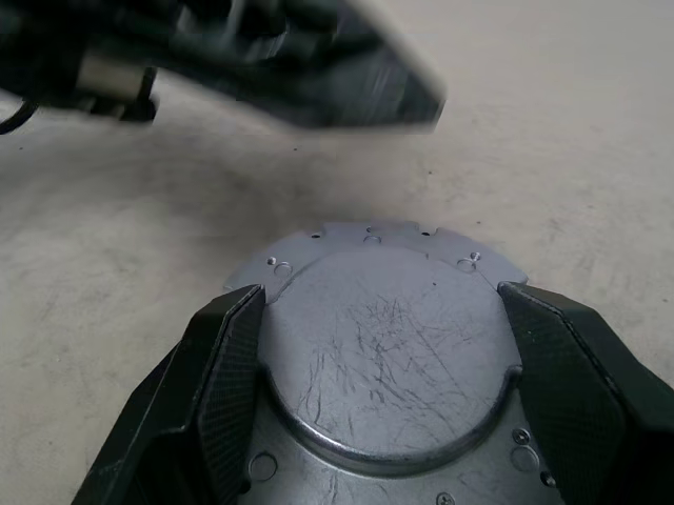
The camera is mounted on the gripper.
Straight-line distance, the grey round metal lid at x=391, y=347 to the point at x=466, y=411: 2.1 cm.
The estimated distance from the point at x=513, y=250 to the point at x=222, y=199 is 11.9 cm.
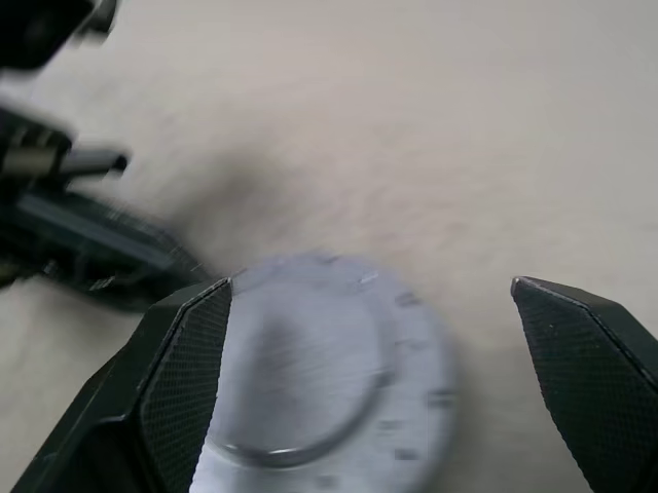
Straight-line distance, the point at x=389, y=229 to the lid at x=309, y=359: 7.6 cm.
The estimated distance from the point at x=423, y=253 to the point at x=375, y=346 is 5.7 cm.
